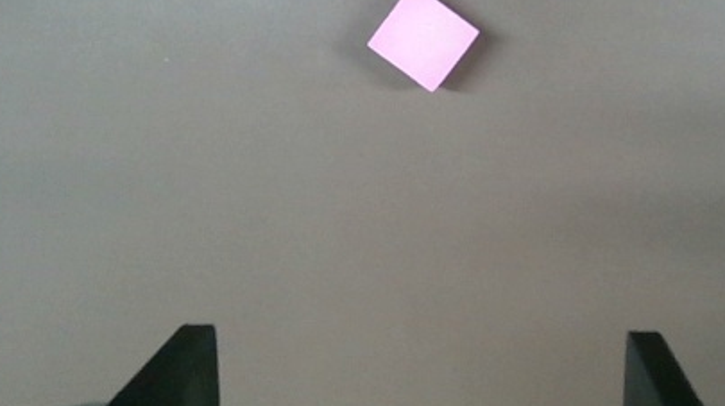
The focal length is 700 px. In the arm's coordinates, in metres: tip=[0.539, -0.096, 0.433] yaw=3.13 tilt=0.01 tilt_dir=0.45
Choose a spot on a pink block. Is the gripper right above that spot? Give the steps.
Pink block: at (421, 36)
Going straight down, the gripper lands at: (460, 130)
Gap right in the image ≈ -0.027 m
Gap up in the image ≈ 0.082 m
Image right, in the arm's axes = (cos(yaw), sin(yaw)) = (cos(3.13), sin(3.13)) = (-1.000, 0.012)
Image up, in the arm's axes = (-sin(yaw), cos(yaw)) = (-0.012, -1.000)
Move = gap right × image right + gap up × image up = -0.027 × (-1.000, 0.012) + 0.082 × (-0.012, -1.000) = (0.026, -0.082) m
Goal = tip + move = (0.539, -0.096) + (0.026, -0.082) = (0.565, -0.178) m
Length of the move = √(0.026² + (-0.082)²) = 0.086 m
Lined up (within 0.02 m)? 0.086 ≥ 0.02, so no
